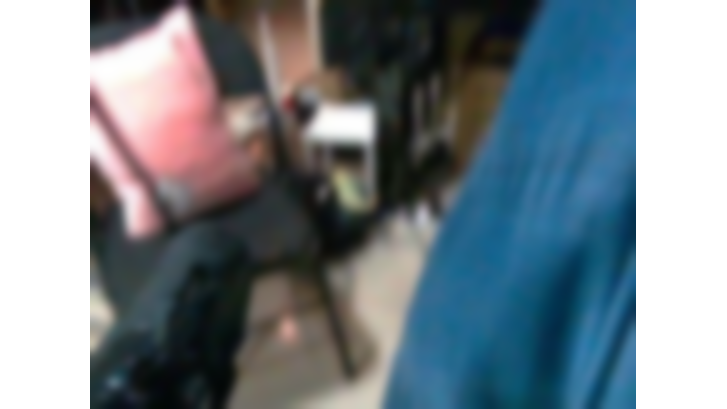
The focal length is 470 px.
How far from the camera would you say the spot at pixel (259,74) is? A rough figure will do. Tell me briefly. Roughly 1.00 m from the viewpoint.
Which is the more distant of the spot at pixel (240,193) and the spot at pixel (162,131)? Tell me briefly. The spot at pixel (240,193) is the farther one.
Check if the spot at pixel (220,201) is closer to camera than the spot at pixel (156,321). no
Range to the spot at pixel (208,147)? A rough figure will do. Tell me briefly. That's 0.94 m.
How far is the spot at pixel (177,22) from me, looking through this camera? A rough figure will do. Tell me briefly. The spot at pixel (177,22) sits about 0.88 m away.
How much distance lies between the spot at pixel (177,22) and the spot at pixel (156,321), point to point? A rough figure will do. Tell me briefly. Roughly 0.95 m in a straight line.
